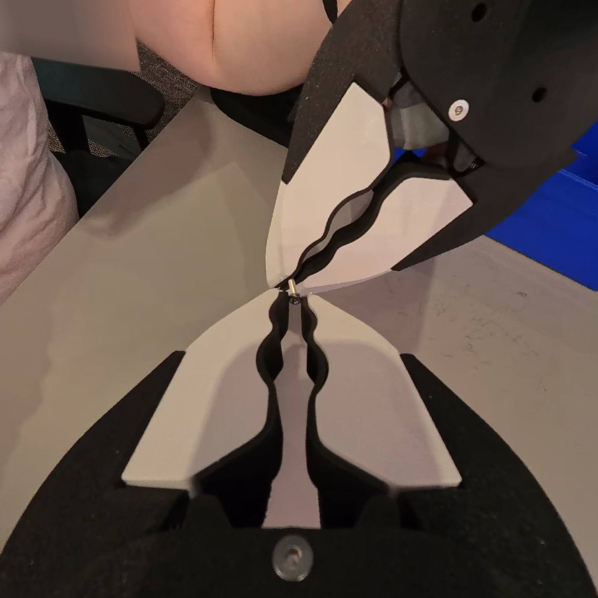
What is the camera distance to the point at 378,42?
10.8 centimetres

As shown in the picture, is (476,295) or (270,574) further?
(476,295)

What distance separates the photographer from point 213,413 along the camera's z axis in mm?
73

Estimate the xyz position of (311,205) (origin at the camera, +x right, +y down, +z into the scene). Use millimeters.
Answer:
(5, -37, 138)

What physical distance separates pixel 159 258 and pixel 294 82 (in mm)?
200

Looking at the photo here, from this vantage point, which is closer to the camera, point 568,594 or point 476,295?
point 568,594

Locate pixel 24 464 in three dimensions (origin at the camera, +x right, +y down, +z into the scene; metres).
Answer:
(-0.194, 0.117, 0.226)

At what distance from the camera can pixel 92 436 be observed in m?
0.067

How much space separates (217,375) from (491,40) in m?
0.121

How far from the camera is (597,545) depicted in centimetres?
26.3

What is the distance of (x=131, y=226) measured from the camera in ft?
1.011

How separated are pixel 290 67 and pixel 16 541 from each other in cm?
34.1

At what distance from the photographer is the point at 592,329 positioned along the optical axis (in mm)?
344

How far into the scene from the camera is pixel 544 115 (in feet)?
0.367

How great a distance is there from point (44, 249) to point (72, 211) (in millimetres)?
68

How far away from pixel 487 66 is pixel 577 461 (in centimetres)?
33.6

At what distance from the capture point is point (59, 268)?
283mm

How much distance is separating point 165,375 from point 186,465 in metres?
0.028

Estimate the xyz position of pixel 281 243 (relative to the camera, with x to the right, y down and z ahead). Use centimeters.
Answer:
(-0.8, -2.4, 15.0)

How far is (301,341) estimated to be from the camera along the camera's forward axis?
29.2cm
